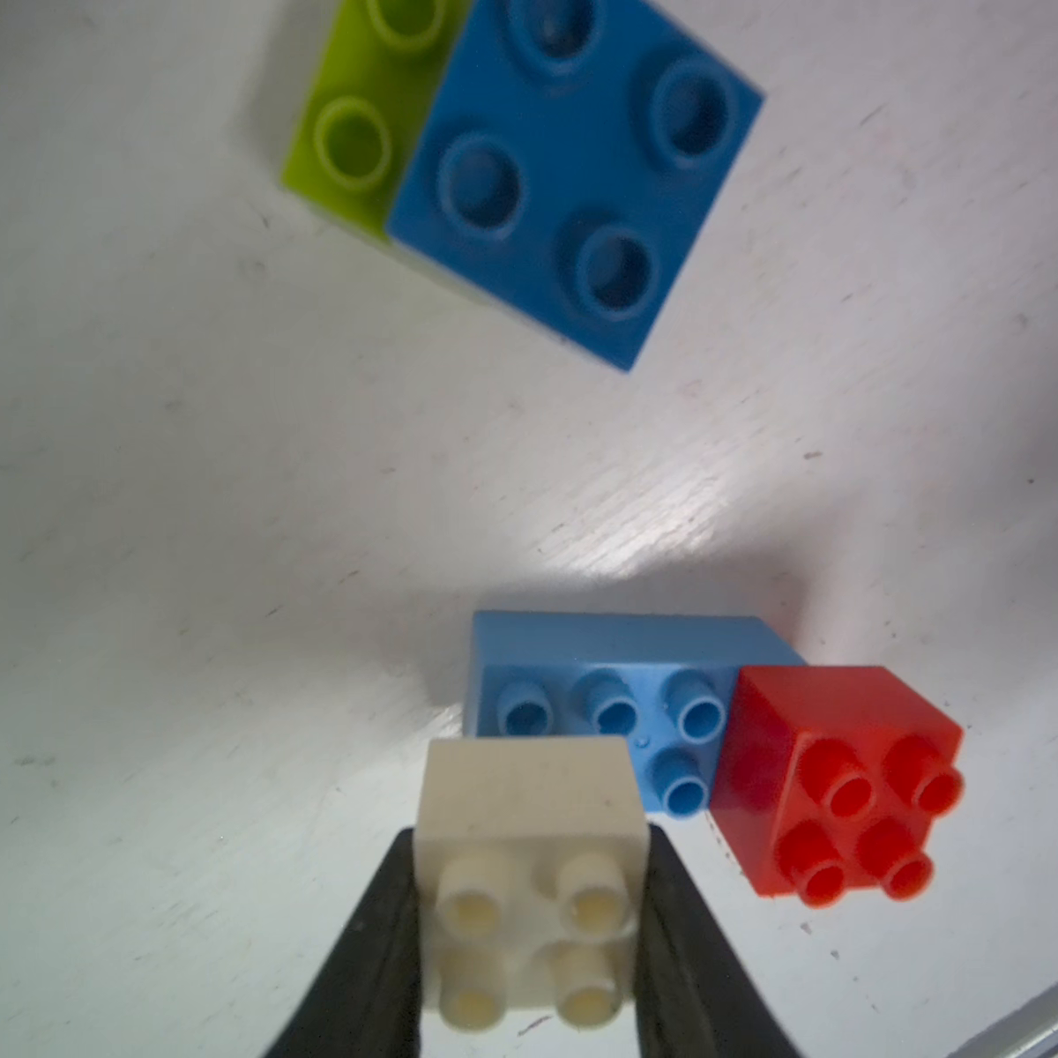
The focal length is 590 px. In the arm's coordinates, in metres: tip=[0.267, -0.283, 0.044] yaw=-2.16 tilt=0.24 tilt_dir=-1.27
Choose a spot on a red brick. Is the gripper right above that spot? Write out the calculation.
Red brick: pixel (843, 789)
Going straight down, the gripper lands at: (536, 857)
Offset right in the image ≈ 0.055 m
Offset up in the image ≈ 0.002 m
Image right, in the arm's axes = (cos(yaw), sin(yaw)) = (cos(-2.16), sin(-2.16)) = (-0.556, -0.831)
Image up, in the arm's axes = (-sin(yaw), cos(yaw)) = (0.831, -0.556)
Move = offset right * image right + offset up * image up = 0.055 * (-0.556, -0.831) + 0.002 * (0.831, -0.556) = (-0.029, -0.047) m
New position = tip + move = (0.267, -0.283) + (-0.029, -0.047) = (0.238, -0.330) m
Distance to move = sqrt((-0.029)^2 + (-0.047)^2) = 0.055 m
Lined up (within 0.02 m)? 0.055 >= 0.02, so no
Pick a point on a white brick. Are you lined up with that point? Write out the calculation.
White brick: pixel (526, 805)
Going straight down, the gripper lands at: (536, 857)
Offset right in the image ≈ -0.003 m
Offset up in the image ≈ 0.016 m
Image right, in the arm's axes = (cos(yaw), sin(yaw)) = (cos(-2.16), sin(-2.16)) = (-0.556, -0.831)
Image up, in the arm's axes = (-sin(yaw), cos(yaw)) = (0.831, -0.556)
Move = offset right * image right + offset up * image up = -0.003 * (-0.556, -0.831) + 0.016 * (0.831, -0.556) = (0.015, -0.006) m
New position = tip + move = (0.267, -0.283) + (0.015, -0.006) = (0.282, -0.289) m
Distance to move = sqrt(0.015^2 + (-0.006)^2) = 0.016 m
Lined up (within 0.02 m)? 0.016 < 0.02, so yes
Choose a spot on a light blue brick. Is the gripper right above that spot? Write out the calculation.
Light blue brick: pixel (614, 696)
Going straight down, the gripper lands at: (536, 857)
Offset right in the image ≈ 0.016 m
Offset up in the image ≈ 0.017 m
Image right, in the arm's axes = (cos(yaw), sin(yaw)) = (cos(-2.16), sin(-2.16)) = (-0.556, -0.831)
Image up, in the arm's axes = (-sin(yaw), cos(yaw)) = (0.831, -0.556)
Move = offset right * image right + offset up * image up = 0.016 * (-0.556, -0.831) + 0.017 * (0.831, -0.556) = (0.005, -0.023) m
New position = tip + move = (0.267, -0.283) + (0.005, -0.023) = (0.272, -0.306) m
Distance to move = sqrt(0.005^2 + (-0.023)^2) = 0.024 m
Lined up (within 0.02 m)? 0.024 >= 0.02, so no
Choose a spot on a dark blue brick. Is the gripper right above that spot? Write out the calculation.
Dark blue brick: pixel (567, 175)
Going straight down, the gripper lands at: (536, 857)
Offset right in the image ≈ 0.002 m
Offset up in the image ≈ 0.090 m
Image right, in the arm's axes = (cos(yaw), sin(yaw)) = (cos(-2.16), sin(-2.16)) = (-0.556, -0.831)
Image up, in the arm's axes = (-sin(yaw), cos(yaw)) = (0.831, -0.556)
Move = offset right * image right + offset up * image up = 0.002 * (-0.556, -0.831) + 0.090 * (0.831, -0.556) = (0.074, -0.052) m
New position = tip + move = (0.267, -0.283) + (0.074, -0.052) = (0.341, -0.335) m
Distance to move = sqrt(0.074^2 + (-0.052)^2) = 0.090 m
Lined up (within 0.02 m)? 0.090 >= 0.02, so no
